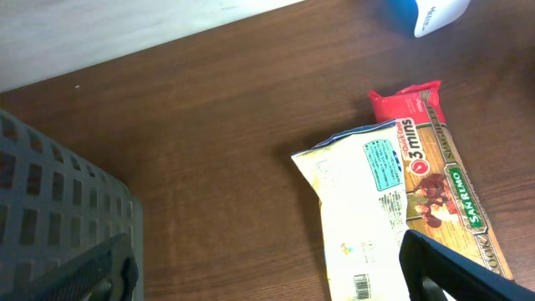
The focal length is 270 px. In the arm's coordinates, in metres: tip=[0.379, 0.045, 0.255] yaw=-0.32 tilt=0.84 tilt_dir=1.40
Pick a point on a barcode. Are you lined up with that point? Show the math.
Barcode: pixel (361, 281)
Spot straight below the gripper: (301, 254)
Gap right in the picture ≈ 0.066 m
Gap up in the picture ≈ -0.028 m
Picture right, in the arm's axes = (cos(yaw), sin(yaw)) = (cos(-0.32), sin(-0.32)) = (0.949, -0.315)
Picture up, in the arm's axes = (-sin(yaw), cos(yaw)) = (0.315, 0.949)
Move = gap right × picture right + gap up × picture up = 0.066 × (0.949, -0.315) + (-0.028) × (0.315, 0.949) = (0.054, -0.047) m
Target = tip + move = (0.379, 0.045) + (0.054, -0.047) = (0.433, -0.002) m
Distance to move = √(0.054² + (-0.047)²) = 0.072 m
Lined up (within 0.02 m)? 0.072 ≥ 0.02, so no
